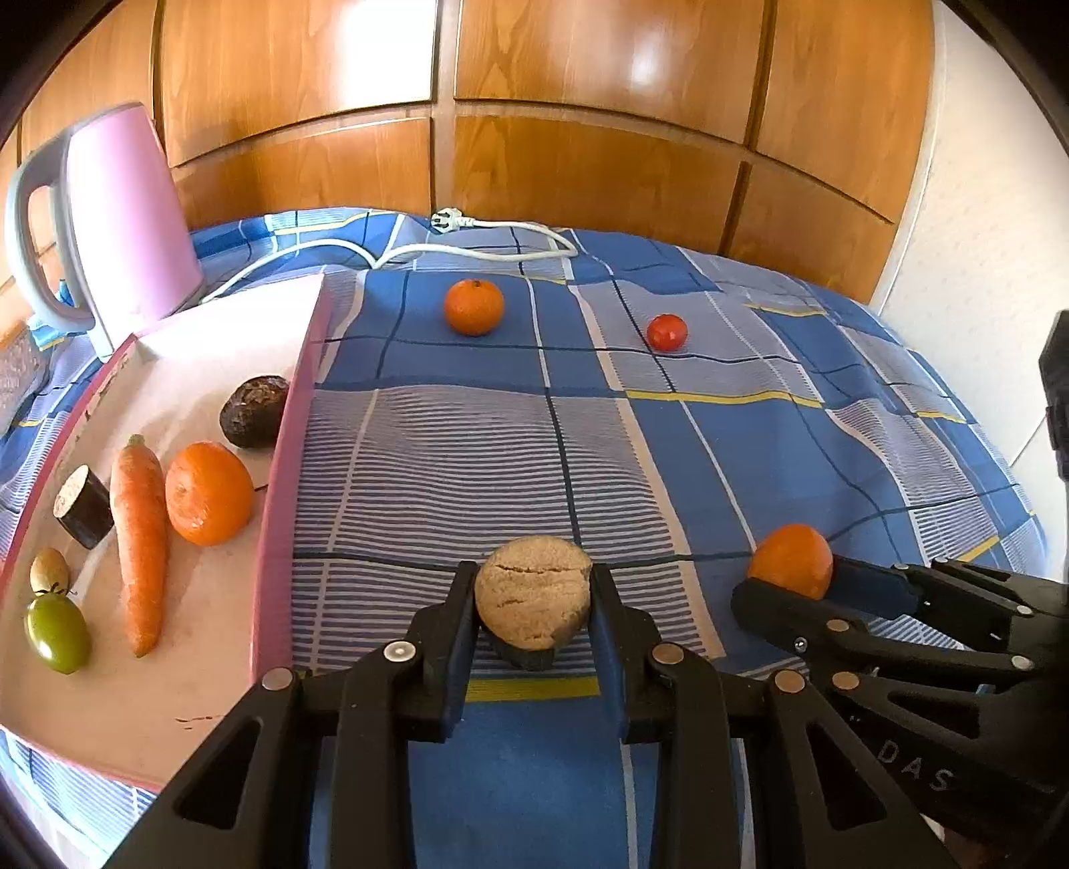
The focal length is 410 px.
tangerine (x, y): x=473, y=305
dark avocado (x, y): x=254, y=411
pixel of the pink-rimmed tray: x=284, y=468
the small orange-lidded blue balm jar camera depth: No small orange-lidded blue balm jar in this image
the cracked tan round fruit aperture needed: 30 mm
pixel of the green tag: Not in frame
